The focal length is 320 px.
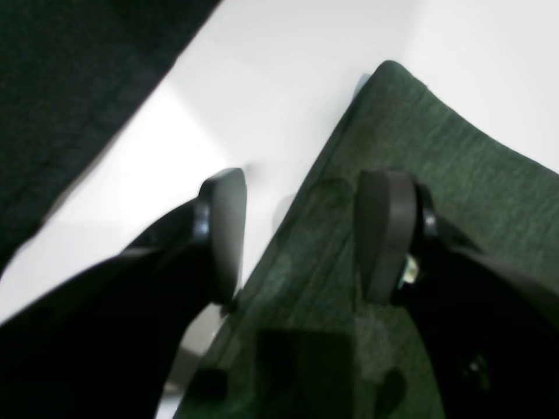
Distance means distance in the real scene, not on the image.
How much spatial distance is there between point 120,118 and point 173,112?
0.062ft

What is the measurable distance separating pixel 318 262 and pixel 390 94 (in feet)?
0.25

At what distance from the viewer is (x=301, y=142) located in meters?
0.13

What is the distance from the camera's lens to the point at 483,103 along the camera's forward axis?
0.14 m

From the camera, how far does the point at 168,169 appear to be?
12.2cm

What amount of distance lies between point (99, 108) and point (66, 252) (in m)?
0.05

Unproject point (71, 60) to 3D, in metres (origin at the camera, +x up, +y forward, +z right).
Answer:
(0.056, 0.127, -0.077)

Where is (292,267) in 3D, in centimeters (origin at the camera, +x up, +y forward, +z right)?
(-2.1, 11.2, 0.5)

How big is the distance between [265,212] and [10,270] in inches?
3.33

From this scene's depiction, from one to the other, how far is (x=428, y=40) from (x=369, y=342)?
137 millimetres

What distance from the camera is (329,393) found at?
10.2cm

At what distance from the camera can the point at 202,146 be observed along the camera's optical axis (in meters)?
0.12

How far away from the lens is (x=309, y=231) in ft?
0.38

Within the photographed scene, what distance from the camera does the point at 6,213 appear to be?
4.47 inches

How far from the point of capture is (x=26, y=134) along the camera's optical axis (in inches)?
4.73

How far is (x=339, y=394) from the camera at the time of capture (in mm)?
102

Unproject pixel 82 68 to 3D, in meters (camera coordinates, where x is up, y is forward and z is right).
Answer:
(0.053, 0.126, -0.073)
